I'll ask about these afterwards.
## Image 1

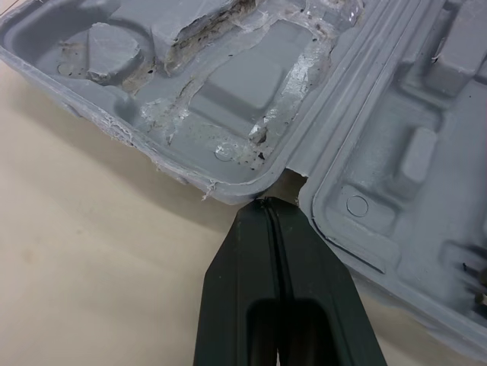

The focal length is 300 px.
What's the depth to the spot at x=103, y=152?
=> 115 mm.
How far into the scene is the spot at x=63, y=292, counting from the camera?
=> 99 mm.
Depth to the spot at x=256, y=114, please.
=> 110 mm.
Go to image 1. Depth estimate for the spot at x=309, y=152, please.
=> 91 mm.
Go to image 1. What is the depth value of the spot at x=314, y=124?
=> 97 mm.
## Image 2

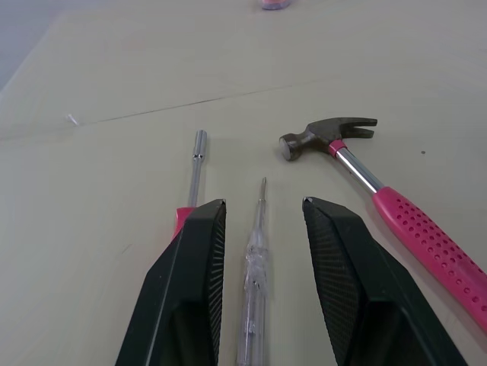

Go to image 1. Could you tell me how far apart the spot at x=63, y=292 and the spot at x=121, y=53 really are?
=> 86 mm.
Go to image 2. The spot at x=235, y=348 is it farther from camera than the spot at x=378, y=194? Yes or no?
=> No.
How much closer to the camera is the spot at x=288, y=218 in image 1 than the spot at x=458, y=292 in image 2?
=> 67 mm.
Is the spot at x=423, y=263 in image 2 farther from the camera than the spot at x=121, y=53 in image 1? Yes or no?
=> Yes.
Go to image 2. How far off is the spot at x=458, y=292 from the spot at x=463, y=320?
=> 13 mm.
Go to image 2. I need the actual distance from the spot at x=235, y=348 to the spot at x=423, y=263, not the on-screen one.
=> 108 mm.
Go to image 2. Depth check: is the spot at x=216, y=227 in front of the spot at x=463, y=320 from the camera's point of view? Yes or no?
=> Yes.
